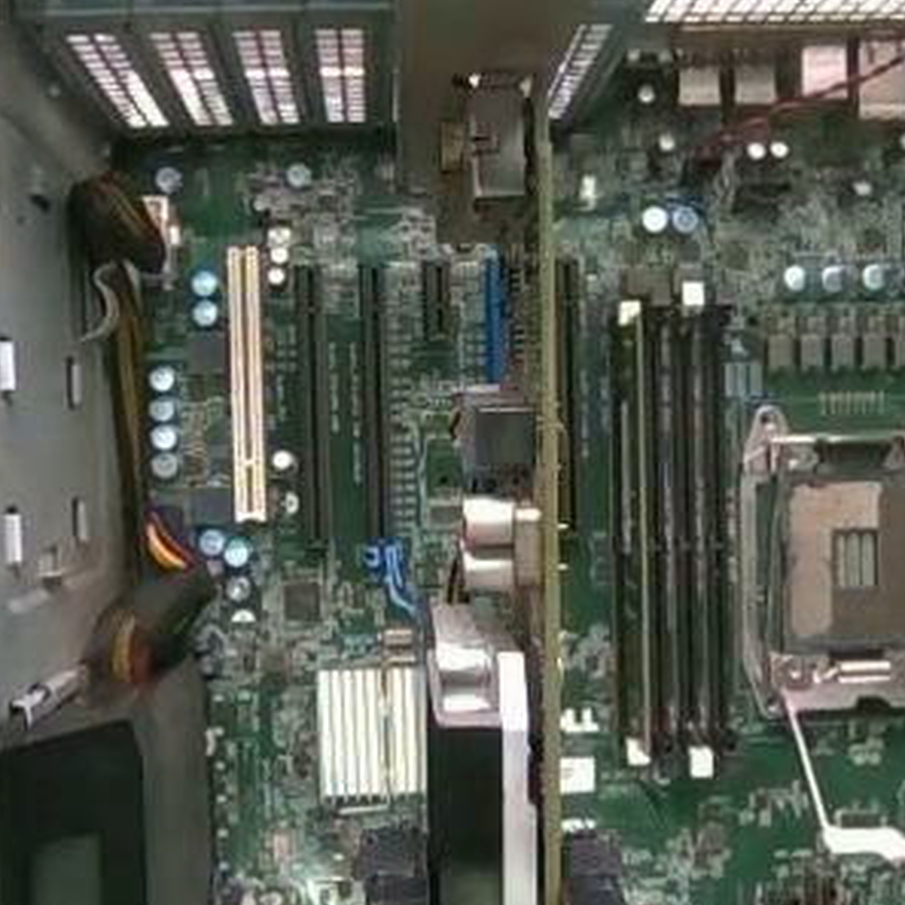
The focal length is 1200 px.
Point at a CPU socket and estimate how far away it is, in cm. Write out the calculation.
Pixel: (857, 580)
Endpoints: (853, 435), (858, 703)
Span in pixels = √((858 - 853)² + (703 - 435)²) = 268 px
Physical span ≈ 8.8 cm
Distance = focal length · physical span / span in pixels = 1200 · 8.8 / 268 = 39.4 cm
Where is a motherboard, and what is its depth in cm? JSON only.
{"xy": [836, 318], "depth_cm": 39.6}
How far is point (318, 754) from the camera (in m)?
0.392
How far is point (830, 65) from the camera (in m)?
0.366
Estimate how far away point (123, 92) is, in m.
0.338
